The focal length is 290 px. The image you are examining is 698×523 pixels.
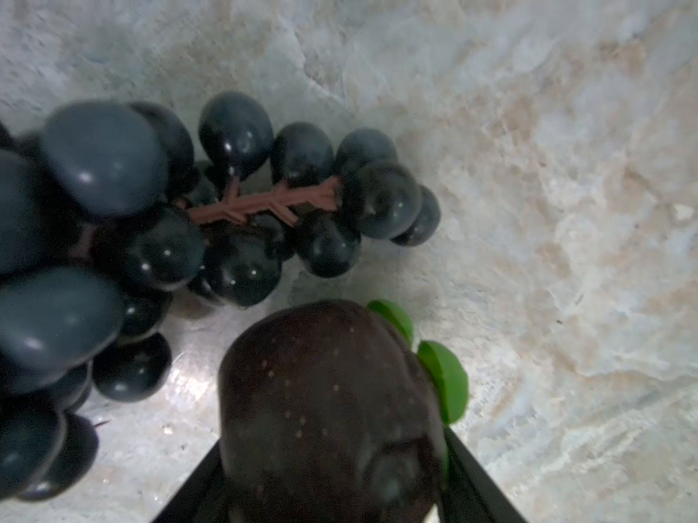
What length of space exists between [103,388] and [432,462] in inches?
3.19

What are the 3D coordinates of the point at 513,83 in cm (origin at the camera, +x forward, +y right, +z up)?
(9.9, 5.3, 5.4)

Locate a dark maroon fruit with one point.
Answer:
[330, 408]

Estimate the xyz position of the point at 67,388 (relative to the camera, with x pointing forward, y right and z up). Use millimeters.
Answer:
(62, -63, -27)

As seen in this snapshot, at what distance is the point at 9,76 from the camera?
77mm

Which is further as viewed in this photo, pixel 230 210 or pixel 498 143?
pixel 498 143

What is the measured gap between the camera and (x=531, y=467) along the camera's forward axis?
0.430 feet

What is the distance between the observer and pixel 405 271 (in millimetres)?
106

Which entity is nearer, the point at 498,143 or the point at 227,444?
the point at 227,444

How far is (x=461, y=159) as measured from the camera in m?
0.102

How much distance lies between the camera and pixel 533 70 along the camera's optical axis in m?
0.099

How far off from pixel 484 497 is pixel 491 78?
108 mm

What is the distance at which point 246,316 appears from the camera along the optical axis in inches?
4.00

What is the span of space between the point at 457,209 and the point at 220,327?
9.2 cm

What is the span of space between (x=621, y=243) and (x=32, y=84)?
0.647ft

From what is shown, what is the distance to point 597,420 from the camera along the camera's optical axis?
130 mm

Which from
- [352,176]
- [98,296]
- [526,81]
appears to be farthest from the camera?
[526,81]

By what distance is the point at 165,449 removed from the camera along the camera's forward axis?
107mm
